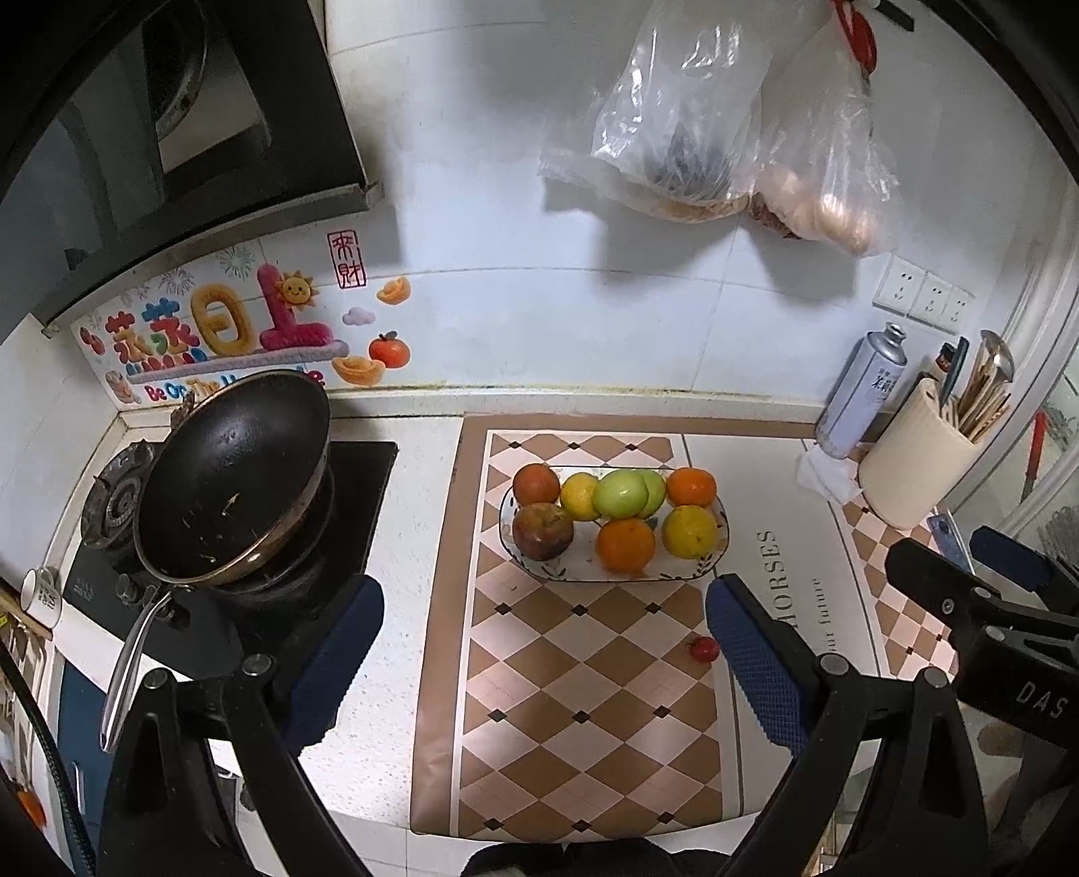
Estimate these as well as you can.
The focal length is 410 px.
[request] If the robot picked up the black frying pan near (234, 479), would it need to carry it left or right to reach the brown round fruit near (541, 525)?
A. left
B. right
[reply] B
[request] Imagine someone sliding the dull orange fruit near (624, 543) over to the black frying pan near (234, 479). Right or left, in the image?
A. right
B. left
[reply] B
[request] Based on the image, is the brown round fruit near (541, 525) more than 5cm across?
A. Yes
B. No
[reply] A
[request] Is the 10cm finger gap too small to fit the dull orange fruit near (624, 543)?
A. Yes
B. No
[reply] B
